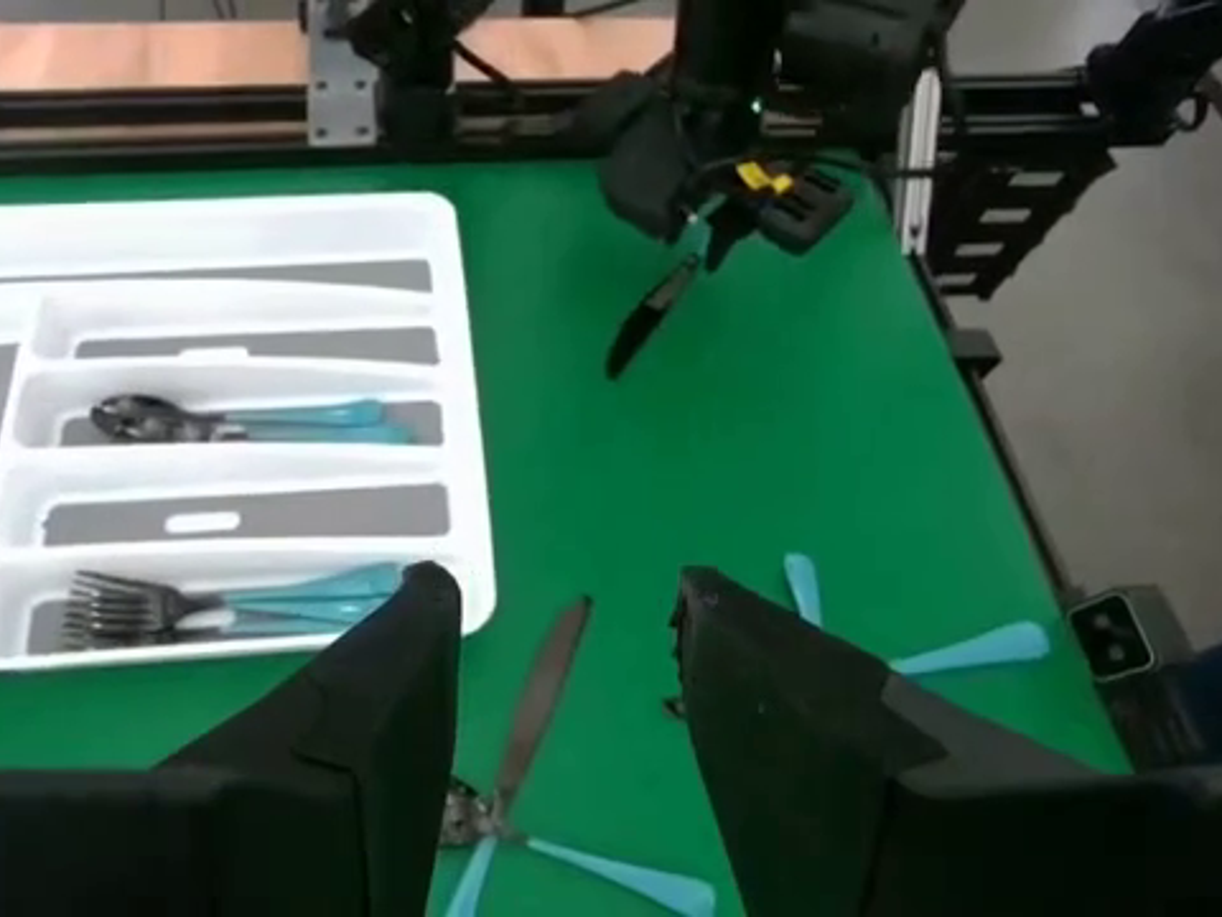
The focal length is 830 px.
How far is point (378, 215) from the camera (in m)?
0.56
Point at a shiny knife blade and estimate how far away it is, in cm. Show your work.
Pixel: (540, 691)
Edges: (494, 811), (578, 601)
Size in pixels = √((578 − 494)² + (811 − 601)²) = 226 px
True size ≈ 12.2 cm
Distance = focal length × true size ÷ size in pixels = 830 × 12.2 ÷ 226 = 44.8 cm
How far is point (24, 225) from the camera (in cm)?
53.1
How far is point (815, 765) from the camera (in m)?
0.07
